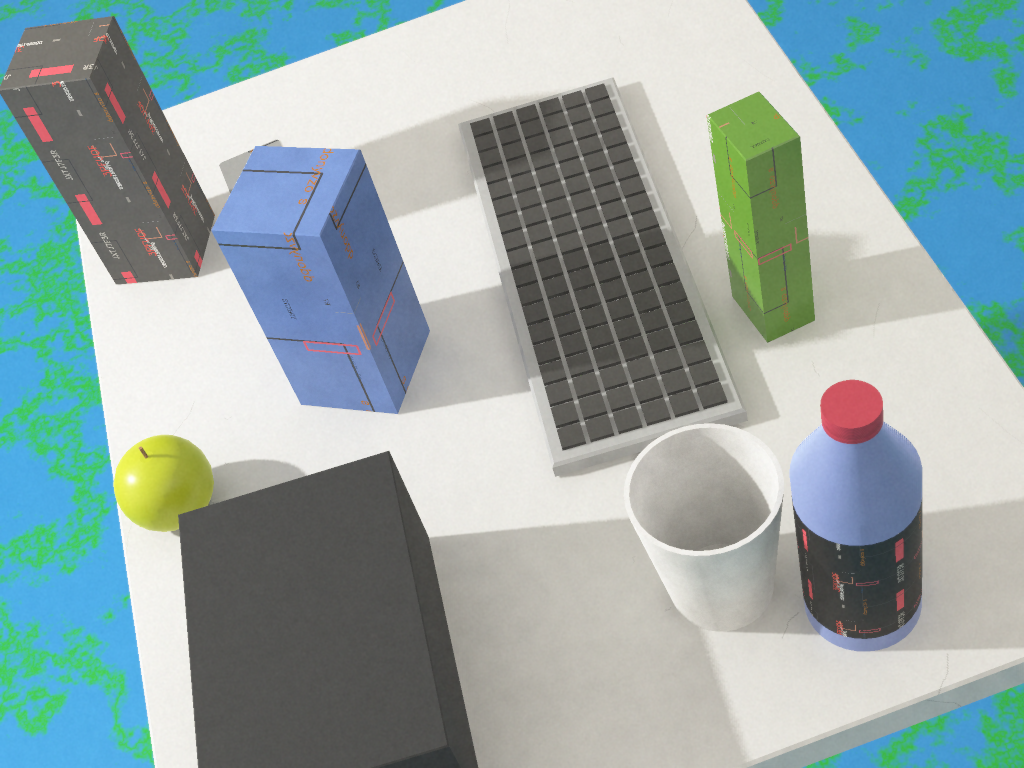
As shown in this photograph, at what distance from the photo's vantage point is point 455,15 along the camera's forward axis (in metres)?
1.309

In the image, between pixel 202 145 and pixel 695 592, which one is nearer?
pixel 695 592

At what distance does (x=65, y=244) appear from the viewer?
2558 mm

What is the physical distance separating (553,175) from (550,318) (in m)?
0.141

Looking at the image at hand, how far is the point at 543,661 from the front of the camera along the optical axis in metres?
0.892

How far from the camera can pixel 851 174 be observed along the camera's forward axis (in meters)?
1.090

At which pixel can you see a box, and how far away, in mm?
(324, 276), 932 mm

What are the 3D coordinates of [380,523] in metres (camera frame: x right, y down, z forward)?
(-0.076, 0.080, 0.860)

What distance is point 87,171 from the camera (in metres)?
1.084

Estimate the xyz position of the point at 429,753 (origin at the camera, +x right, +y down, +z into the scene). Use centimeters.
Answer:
(-4.2, 18.9, 76.4)

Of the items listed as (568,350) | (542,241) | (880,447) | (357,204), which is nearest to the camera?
(880,447)

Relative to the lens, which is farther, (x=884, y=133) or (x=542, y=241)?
(x=884, y=133)

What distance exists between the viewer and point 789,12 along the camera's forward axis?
2543 millimetres

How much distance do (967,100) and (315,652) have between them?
1811 millimetres

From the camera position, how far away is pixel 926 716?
0.846 metres

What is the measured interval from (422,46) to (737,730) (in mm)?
695

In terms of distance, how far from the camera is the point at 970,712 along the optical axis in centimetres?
170.6

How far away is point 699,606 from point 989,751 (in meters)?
0.968
